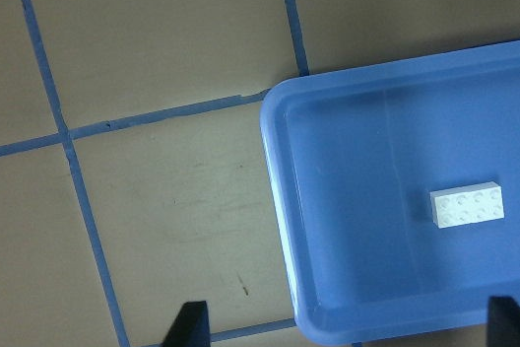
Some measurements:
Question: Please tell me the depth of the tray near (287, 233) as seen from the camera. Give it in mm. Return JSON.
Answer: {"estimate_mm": 440}

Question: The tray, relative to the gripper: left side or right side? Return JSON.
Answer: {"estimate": "left"}

